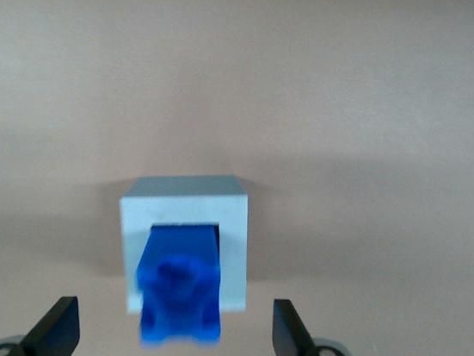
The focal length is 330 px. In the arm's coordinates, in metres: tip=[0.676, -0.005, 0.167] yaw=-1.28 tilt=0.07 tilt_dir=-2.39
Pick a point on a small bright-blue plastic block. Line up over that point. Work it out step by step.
Small bright-blue plastic block: at (178, 269)
Where the gripper would land: (183, 269)
Error right in the picture ~ -0.003 m
Error up in the picture ~ 0.000 m
Picture right, in the arm's axes = (cos(yaw), sin(yaw)) = (cos(-1.28), sin(-1.28)) = (0.287, -0.958)
Picture up, in the arm's axes = (-sin(yaw), cos(yaw)) = (0.958, 0.287)
Move = error right * picture right + error up * picture up = -0.003 * (0.287, -0.958) + 0.000 * (0.958, 0.287) = (-0.001, 0.003) m
Target = tip + move = (0.676, -0.005) + (-0.001, 0.003) = (0.675, -0.002) m
Distance to move = sqrt((-0.001)**2 + 0.003**2) = 0.003 m
Lined up to begin with (within 0.02 m)? 0.003 < 0.02, so yes
